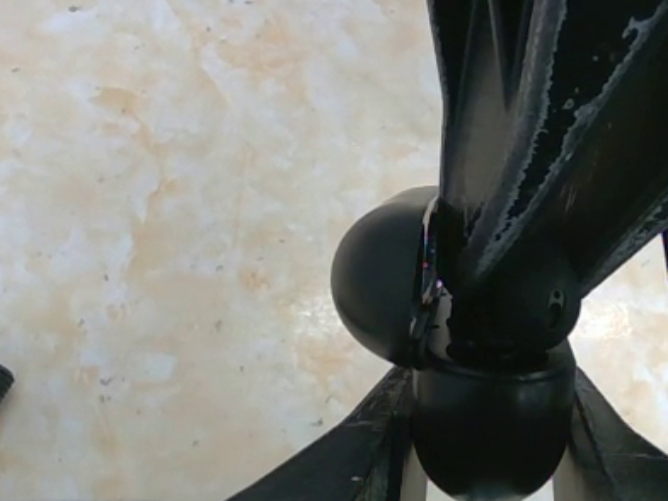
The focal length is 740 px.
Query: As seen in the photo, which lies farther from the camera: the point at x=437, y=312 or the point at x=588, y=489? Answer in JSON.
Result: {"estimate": "point at x=437, y=312"}
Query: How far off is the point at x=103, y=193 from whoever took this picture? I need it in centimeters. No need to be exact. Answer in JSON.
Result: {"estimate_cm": 36}
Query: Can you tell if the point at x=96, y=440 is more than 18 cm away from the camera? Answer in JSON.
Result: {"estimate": true}
